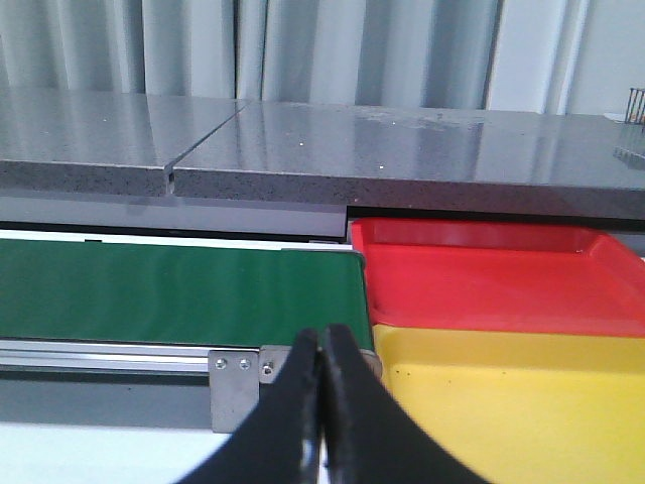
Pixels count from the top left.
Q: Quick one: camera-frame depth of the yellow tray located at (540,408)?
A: 37.8 cm.
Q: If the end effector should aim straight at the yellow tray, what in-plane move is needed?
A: Right: 16.3 cm, down: 18.8 cm.
